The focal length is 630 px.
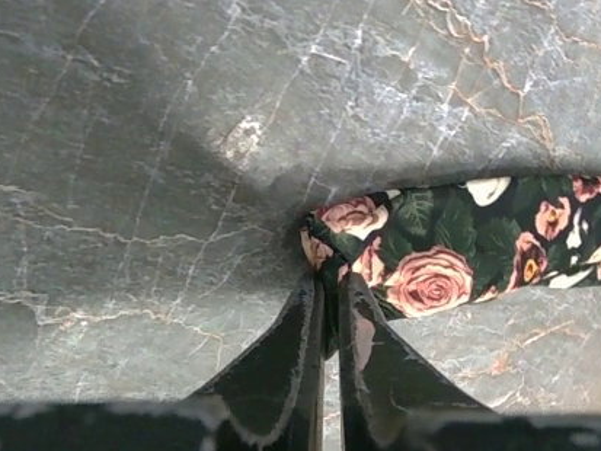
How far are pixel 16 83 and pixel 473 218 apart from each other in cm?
11.1

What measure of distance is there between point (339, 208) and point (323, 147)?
0.055 feet

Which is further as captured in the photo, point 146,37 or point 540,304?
point 540,304

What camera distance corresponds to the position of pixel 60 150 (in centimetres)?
10.5

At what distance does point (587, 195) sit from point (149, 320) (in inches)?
5.55

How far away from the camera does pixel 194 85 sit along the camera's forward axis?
111 millimetres

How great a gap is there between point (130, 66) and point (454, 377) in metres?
0.174

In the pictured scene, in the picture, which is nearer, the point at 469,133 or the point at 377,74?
the point at 377,74

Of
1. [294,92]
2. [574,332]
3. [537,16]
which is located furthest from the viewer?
[574,332]

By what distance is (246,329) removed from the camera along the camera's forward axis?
154mm

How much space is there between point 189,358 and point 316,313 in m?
0.043

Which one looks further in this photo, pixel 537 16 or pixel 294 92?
pixel 537 16

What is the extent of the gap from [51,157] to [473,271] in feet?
0.352

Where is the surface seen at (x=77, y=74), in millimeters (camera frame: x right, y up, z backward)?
(-35, 24, -100)

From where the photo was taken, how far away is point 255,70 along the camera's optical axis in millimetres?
117

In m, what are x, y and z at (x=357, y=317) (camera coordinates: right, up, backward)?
(0.010, -0.016, -0.112)

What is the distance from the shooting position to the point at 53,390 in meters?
0.131

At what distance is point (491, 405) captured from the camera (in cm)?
26.4

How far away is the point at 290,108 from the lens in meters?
0.125

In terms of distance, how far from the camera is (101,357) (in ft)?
0.437

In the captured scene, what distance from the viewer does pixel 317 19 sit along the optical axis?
118 mm

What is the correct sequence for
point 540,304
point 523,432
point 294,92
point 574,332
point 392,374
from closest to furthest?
point 523,432 < point 392,374 < point 294,92 < point 540,304 < point 574,332

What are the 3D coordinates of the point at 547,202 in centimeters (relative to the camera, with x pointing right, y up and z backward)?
(7.3, 0.7, -18.1)
